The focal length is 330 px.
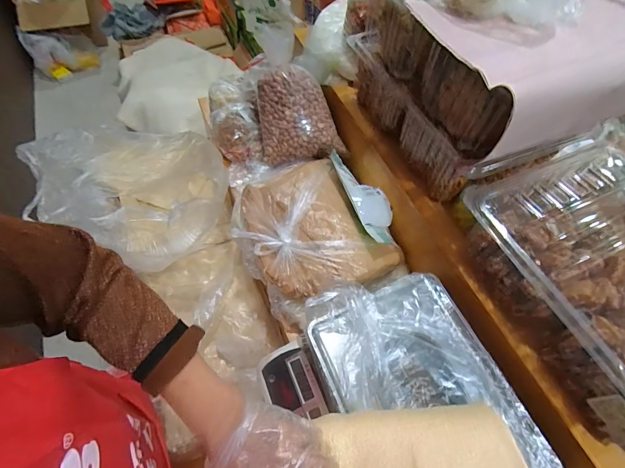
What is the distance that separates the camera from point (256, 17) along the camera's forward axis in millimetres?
1351

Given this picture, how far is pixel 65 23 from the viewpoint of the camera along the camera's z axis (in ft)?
6.683

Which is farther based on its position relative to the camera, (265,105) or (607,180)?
(265,105)

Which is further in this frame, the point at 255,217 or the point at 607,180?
the point at 255,217

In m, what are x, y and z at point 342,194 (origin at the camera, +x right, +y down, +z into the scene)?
(0.063, -0.082, 0.681)

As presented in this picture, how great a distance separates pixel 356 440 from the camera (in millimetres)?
358

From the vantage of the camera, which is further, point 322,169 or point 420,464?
point 322,169

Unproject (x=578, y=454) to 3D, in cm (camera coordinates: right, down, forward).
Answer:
(41.4, 34.4, 51.1)

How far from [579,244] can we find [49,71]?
277.7 cm

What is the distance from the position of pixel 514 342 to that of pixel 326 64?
2.278 feet

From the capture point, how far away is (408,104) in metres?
0.590

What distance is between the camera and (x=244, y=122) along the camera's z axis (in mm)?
807

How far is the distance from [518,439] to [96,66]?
2.714 metres

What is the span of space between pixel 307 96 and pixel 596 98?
494 mm

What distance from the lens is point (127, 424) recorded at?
1.080 feet

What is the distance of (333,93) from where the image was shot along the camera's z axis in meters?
0.760

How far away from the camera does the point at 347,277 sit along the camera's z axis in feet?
1.957

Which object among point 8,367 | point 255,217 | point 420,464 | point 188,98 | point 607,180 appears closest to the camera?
point 8,367

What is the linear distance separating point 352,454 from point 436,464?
8.8 cm

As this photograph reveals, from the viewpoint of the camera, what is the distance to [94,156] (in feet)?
2.387

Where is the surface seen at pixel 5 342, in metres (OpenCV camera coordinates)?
(-0.208, 0.074, 0.223)

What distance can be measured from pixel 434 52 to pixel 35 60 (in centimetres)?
253.7

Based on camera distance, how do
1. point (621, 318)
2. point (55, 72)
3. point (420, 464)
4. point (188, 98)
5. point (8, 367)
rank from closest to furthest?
1. point (8, 367)
2. point (420, 464)
3. point (621, 318)
4. point (188, 98)
5. point (55, 72)
